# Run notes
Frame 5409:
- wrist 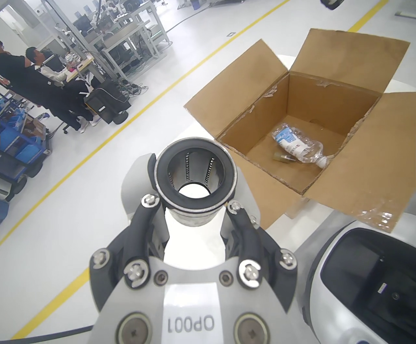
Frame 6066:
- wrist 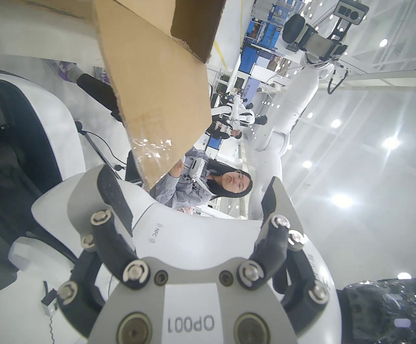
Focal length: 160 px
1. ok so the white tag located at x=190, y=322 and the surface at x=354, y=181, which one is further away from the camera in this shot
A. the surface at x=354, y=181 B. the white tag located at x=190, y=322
A
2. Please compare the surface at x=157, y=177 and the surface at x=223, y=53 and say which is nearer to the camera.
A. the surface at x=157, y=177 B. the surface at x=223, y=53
A
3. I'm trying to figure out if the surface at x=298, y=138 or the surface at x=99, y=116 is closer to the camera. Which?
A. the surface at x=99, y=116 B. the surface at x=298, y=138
A
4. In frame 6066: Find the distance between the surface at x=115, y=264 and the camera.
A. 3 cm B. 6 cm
B
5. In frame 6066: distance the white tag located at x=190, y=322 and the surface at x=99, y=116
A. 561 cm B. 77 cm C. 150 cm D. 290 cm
C
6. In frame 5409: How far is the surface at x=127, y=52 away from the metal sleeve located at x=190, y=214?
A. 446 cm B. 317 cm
A
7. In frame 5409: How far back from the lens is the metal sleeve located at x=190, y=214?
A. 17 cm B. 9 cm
B
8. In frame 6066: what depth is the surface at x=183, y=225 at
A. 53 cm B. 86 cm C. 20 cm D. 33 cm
D
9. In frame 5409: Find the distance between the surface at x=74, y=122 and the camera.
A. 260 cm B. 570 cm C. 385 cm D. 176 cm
A
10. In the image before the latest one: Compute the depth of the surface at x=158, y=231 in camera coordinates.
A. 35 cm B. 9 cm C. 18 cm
B
